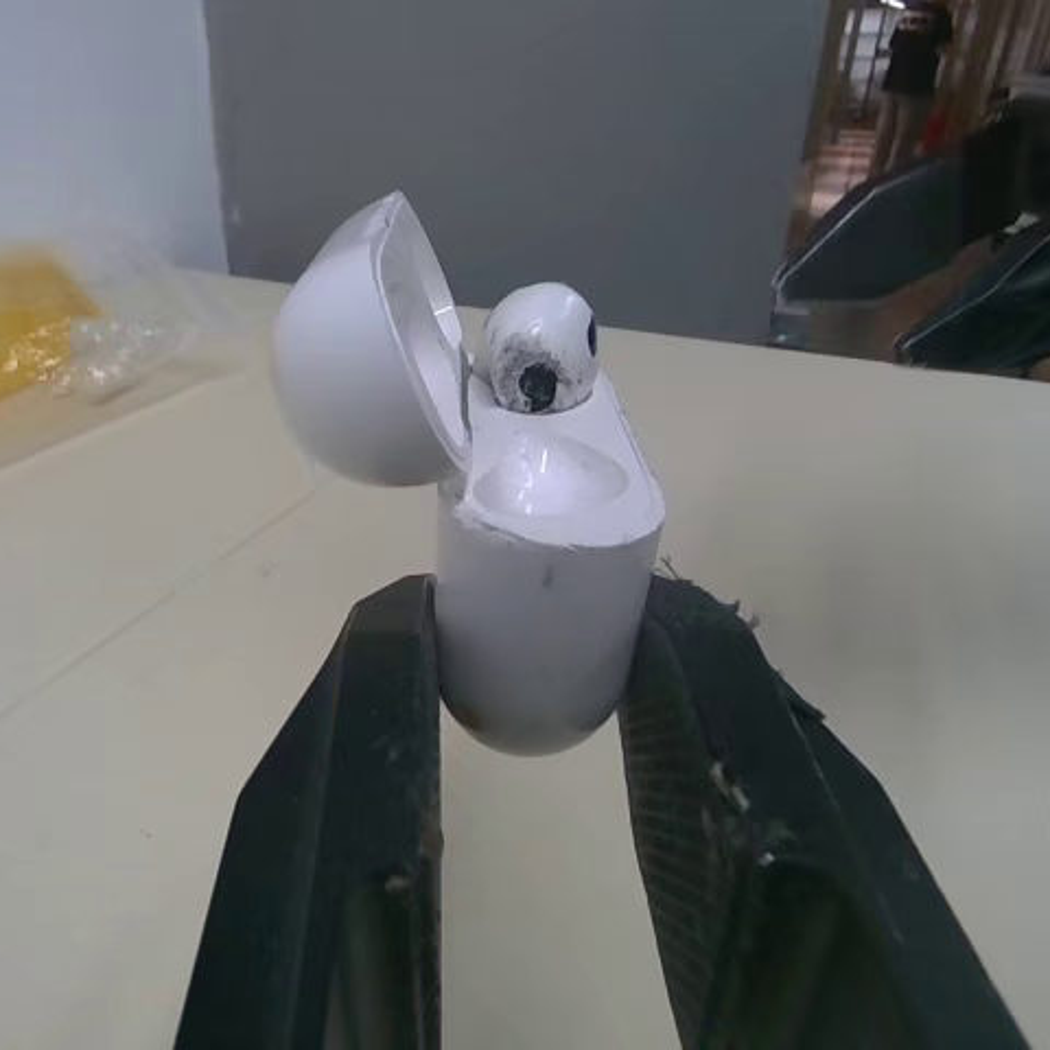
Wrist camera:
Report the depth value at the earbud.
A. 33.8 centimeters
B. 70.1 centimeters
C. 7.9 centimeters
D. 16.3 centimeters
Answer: C
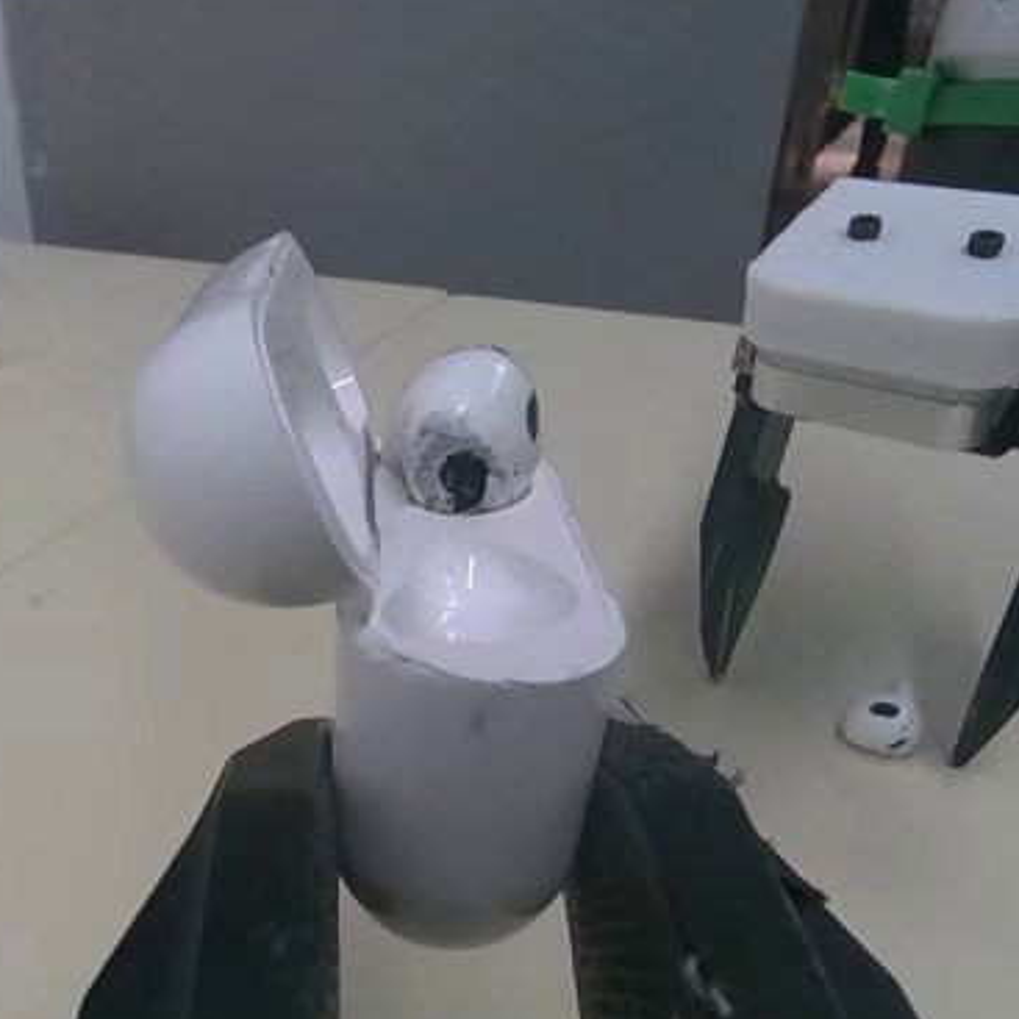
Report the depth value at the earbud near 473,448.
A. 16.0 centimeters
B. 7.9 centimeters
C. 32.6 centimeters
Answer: B
